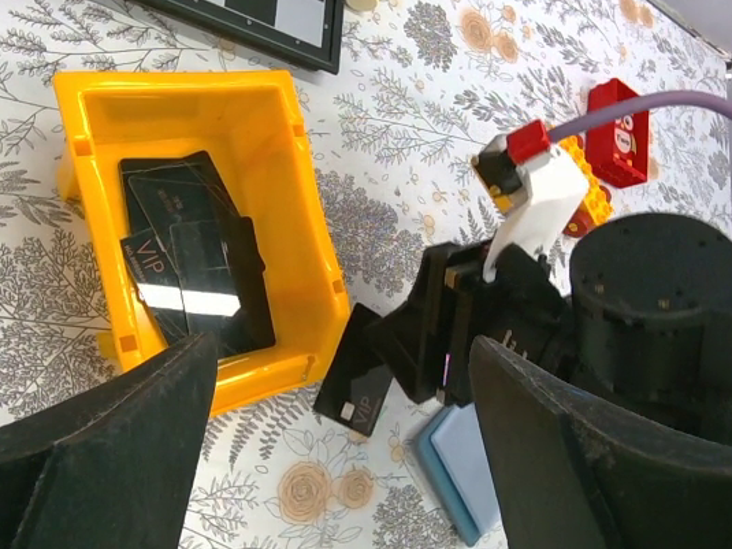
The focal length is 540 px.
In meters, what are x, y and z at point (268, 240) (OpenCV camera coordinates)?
(-0.062, -0.022, 0.340)

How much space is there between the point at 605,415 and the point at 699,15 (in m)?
0.883

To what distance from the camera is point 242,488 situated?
13.05 inches

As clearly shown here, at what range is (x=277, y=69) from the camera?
0.381m

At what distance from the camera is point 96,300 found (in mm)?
298

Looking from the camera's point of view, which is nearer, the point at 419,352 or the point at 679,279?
the point at 679,279

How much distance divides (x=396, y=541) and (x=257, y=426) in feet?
0.468

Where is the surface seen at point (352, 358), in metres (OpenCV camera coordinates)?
(-0.010, 0.060, 0.387)

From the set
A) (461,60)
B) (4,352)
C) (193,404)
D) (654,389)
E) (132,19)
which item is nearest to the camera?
(193,404)

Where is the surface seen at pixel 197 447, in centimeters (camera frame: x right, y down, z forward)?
(-4.2, 4.3, 13.1)

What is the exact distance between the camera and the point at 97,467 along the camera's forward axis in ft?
0.254

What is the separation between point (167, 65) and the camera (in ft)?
1.105

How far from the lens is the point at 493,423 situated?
0.126 m

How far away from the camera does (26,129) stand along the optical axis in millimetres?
288

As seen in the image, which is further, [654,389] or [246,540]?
[246,540]

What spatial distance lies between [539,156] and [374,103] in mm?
198

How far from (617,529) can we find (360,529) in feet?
1.118

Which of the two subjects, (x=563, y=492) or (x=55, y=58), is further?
(x=55, y=58)

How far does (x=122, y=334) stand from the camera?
23.1 cm

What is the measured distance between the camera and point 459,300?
289 mm

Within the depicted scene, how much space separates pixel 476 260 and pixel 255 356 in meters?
0.145

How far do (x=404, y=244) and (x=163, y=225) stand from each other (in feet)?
0.617

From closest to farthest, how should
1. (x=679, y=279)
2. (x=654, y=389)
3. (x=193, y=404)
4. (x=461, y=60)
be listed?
1. (x=193, y=404)
2. (x=679, y=279)
3. (x=654, y=389)
4. (x=461, y=60)
